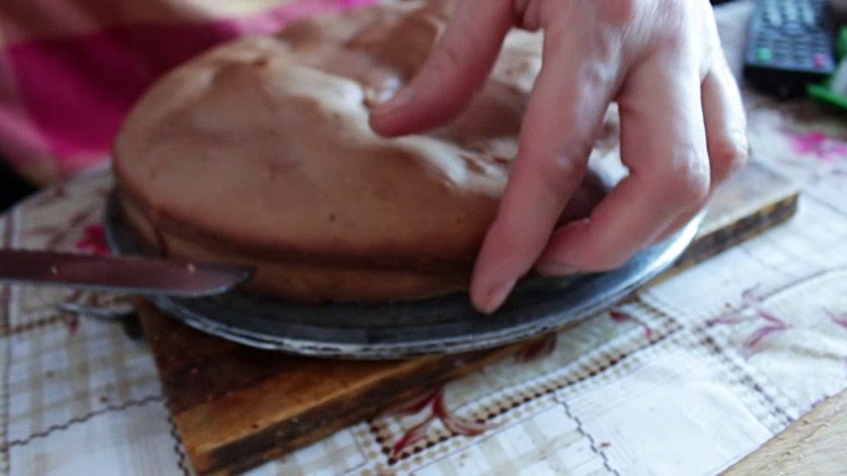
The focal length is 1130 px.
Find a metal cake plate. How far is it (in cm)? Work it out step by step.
Pixel: (412, 315)
Endpoints: (163, 310), (682, 251)
Span in the image = sqrt((682 - 163)^2 + (310 - 251)^2) = 522 px
Real span: about 22.0 cm
Distance = focal length * real span / span in the image = 1130 * 22.0 / 522 = 47.6 cm
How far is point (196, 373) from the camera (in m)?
0.482
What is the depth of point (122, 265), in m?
0.476
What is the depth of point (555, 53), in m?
0.439
